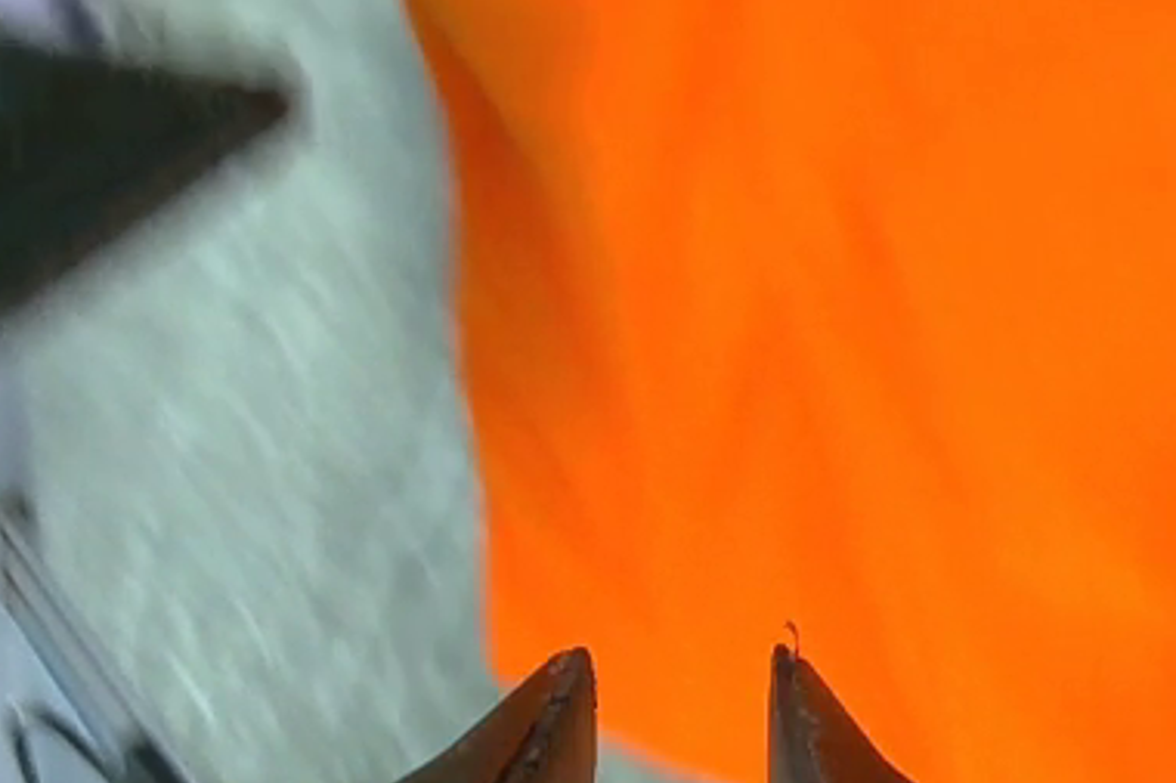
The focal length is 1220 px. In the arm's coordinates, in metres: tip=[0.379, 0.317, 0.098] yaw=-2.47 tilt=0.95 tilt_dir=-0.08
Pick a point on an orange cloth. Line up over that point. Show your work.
Orange cloth: at (926, 165)
Where the gripper would land: (980, 571)
Gap right in the image ≈ -0.012 m
Gap up in the image ≈ 0.061 m
Image right, in the arm's axes = (cos(yaw), sin(yaw)) = (cos(-2.47), sin(-2.47)) = (-0.783, -0.622)
Image up, in the arm's axes = (-sin(yaw), cos(yaw)) = (0.622, -0.783)
Move = gap right * image right + gap up * image up = -0.012 * (-0.783, -0.622) + 0.061 * (0.622, -0.783) = (0.047, -0.040) m
New position = tip + move = (0.379, 0.317) + (0.047, -0.040) = (0.426, 0.277) m
Length of the move = sqrt(0.047^2 + (-0.040)^2) = 0.062 m
Lined up before the move (within 0.02 m)? 0.062 >= 0.02, so no
